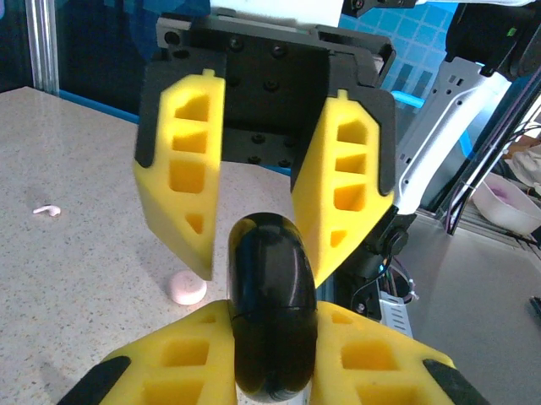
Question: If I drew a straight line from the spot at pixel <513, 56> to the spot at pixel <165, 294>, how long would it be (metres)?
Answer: 0.472 metres

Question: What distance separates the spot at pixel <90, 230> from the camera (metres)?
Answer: 0.457 metres

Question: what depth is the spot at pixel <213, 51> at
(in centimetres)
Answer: 11.5 centimetres

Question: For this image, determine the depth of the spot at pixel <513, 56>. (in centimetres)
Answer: 33.7 centimetres

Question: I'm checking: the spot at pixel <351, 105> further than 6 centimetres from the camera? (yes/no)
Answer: Yes

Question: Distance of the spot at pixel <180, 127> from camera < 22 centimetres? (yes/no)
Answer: Yes

